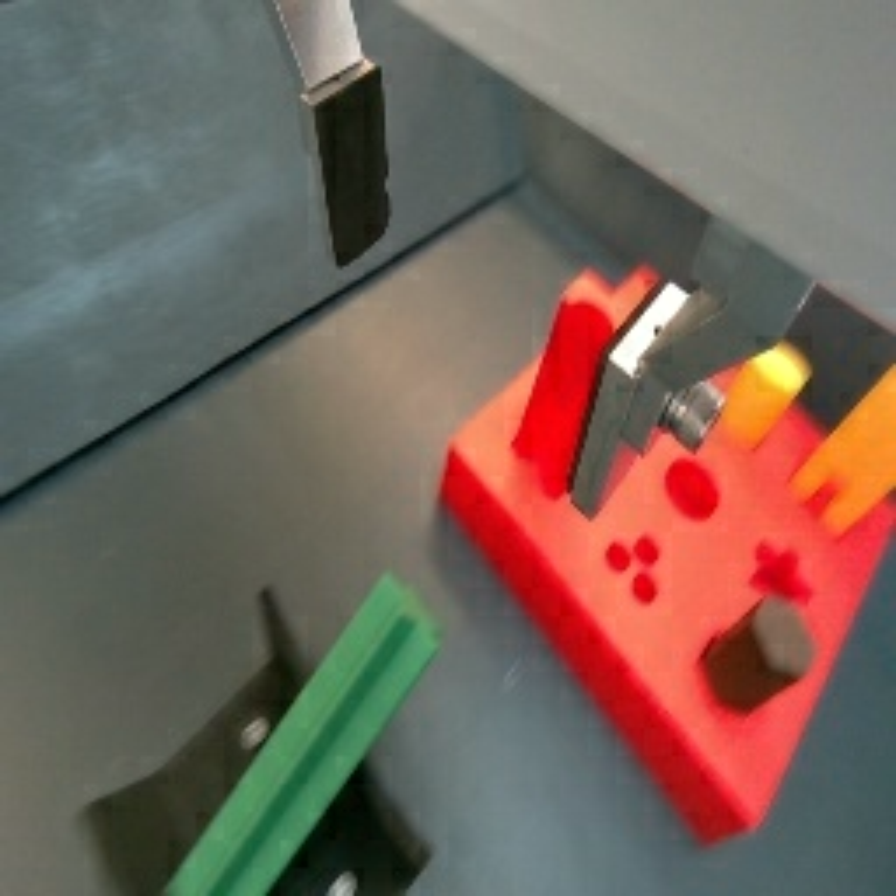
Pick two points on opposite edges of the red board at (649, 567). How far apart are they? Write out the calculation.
True size ~ 24.2 cm
Opposite edges: (561, 649), (809, 422)
Apparent size = sqrt((809 - 561)**2 + (649 - 422)**2) = 336 px
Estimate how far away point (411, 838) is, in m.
0.232
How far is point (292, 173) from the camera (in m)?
0.435
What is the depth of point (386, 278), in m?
0.485
